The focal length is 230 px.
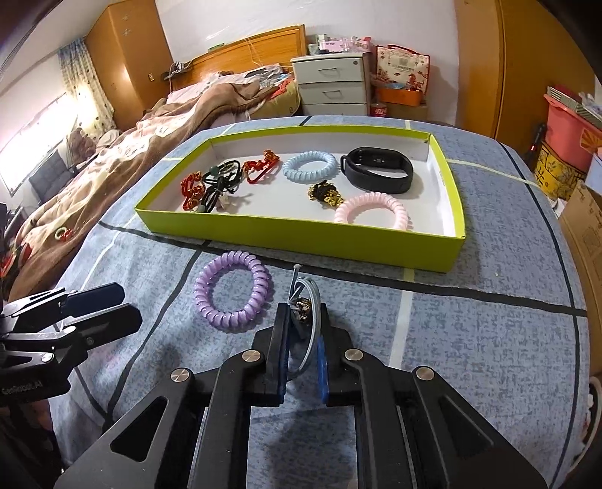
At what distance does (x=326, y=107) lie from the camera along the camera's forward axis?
113.1 centimetres

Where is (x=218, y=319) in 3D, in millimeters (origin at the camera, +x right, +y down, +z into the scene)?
(-48, 39, 127)

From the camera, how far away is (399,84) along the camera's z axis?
106.5 centimetres

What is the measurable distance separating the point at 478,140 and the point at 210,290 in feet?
1.219

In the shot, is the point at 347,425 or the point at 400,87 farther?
the point at 400,87

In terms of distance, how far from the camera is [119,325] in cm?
10.0

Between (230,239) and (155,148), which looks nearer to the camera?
(230,239)

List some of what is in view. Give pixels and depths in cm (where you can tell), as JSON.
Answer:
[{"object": "purple coil hair tie", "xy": [232, 290]}, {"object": "black band", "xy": [378, 168]}, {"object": "lime-green tray", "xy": [301, 240], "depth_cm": 14.3}, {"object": "small metal charm", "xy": [304, 308], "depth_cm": 11.6}, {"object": "brown blanket", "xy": [123, 151], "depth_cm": 87.2}]

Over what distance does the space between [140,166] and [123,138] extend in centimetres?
130.6

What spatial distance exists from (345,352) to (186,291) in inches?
4.94

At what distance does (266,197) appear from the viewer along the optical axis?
202 millimetres

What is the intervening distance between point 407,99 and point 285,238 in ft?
4.889

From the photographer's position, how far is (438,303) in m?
0.115

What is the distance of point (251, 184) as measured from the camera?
0.221 m

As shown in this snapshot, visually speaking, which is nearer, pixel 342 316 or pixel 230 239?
pixel 342 316

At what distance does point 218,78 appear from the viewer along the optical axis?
52.73 inches

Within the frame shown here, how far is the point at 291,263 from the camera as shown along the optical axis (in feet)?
0.497

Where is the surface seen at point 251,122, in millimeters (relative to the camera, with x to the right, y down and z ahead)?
(-88, -239, 370)
